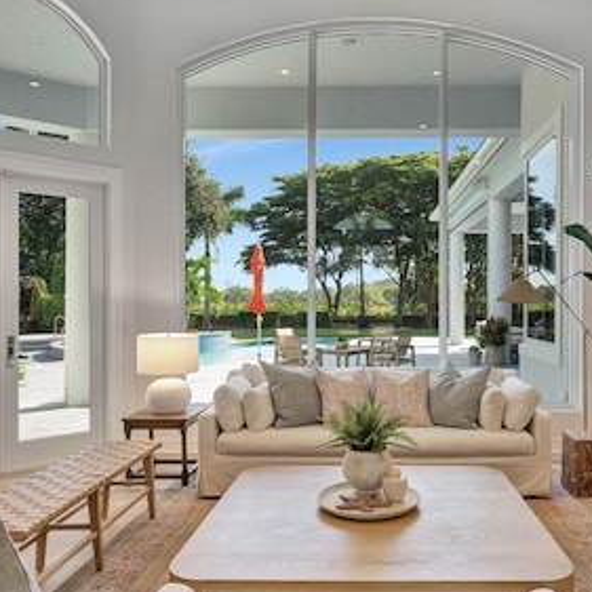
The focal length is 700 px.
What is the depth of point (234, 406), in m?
4.480
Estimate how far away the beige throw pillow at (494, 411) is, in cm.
455.9
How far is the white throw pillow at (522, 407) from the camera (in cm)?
452.7
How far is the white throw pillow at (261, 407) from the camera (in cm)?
454.3
